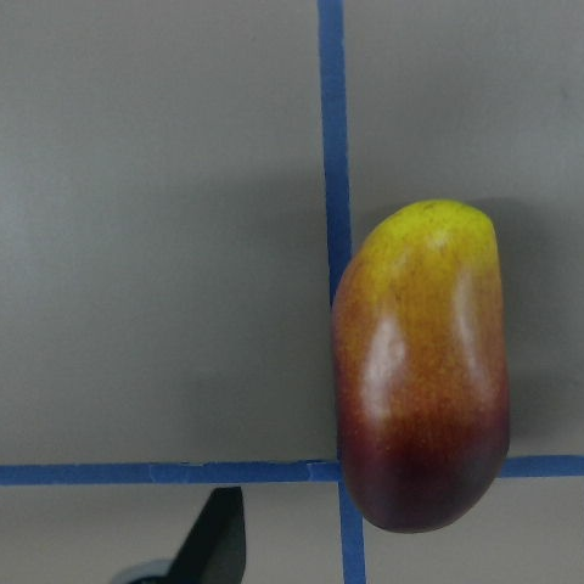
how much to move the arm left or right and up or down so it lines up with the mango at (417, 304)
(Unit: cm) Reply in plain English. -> 0.3 cm to the right and 5.2 cm up, roughly.
